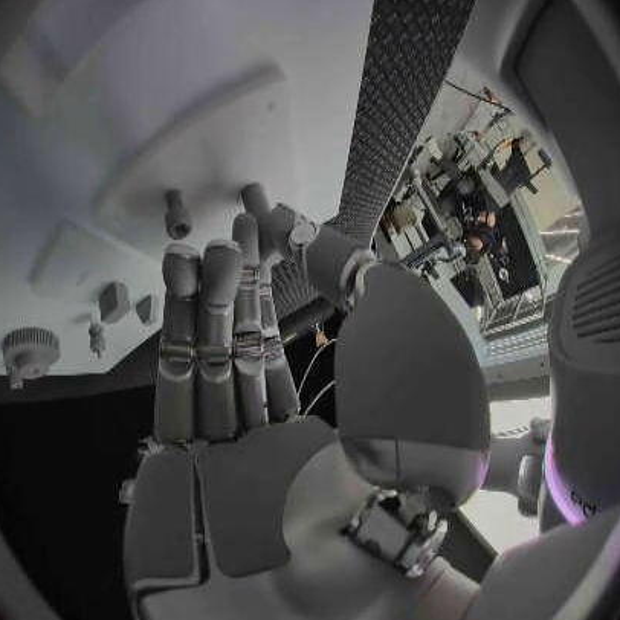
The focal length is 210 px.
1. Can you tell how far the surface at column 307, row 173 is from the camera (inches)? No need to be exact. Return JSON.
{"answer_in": 6}
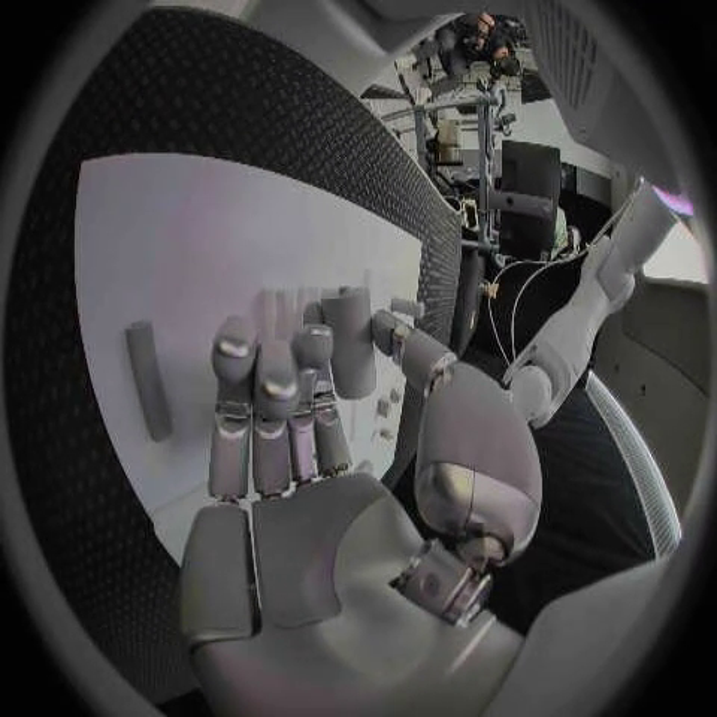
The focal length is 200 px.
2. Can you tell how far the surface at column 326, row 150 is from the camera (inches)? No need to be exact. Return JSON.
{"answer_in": 5}
